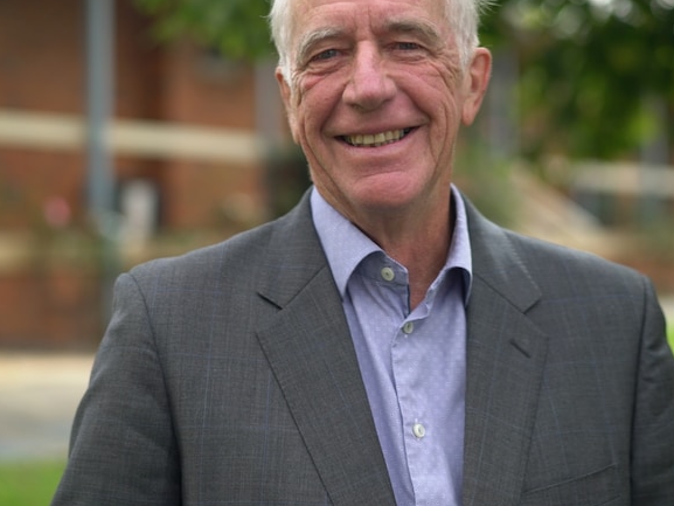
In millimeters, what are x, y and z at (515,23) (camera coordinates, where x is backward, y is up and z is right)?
(-7049, 1514, 1181)

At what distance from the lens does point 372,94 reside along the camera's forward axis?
198cm

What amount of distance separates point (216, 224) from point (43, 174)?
231cm

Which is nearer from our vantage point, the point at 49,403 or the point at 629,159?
the point at 49,403

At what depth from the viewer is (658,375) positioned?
2213mm

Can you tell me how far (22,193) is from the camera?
42.8 feet

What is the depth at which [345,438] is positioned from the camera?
1.95 m

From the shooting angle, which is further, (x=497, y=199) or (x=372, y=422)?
(x=497, y=199)

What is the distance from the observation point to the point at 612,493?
2082 millimetres

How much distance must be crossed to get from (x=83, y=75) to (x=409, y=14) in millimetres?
12856

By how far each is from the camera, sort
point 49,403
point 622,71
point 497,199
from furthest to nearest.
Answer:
point 497,199, point 49,403, point 622,71

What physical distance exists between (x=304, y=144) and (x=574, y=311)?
2.19 feet

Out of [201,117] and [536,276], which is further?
[201,117]

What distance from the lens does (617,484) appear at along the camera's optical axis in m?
2.09

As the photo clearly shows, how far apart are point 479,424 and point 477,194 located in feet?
44.7

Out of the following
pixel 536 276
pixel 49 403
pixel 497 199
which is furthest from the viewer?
pixel 497 199

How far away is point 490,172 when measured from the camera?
1570 centimetres

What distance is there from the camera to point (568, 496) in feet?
6.69

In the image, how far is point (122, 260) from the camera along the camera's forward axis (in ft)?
41.4

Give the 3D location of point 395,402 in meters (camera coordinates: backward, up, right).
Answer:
(-2.04, -0.28, 0.11)

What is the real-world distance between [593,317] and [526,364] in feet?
0.68

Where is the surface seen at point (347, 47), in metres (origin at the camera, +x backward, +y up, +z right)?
(-2.03, 0.39, 0.02)

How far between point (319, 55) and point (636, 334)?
0.88 meters
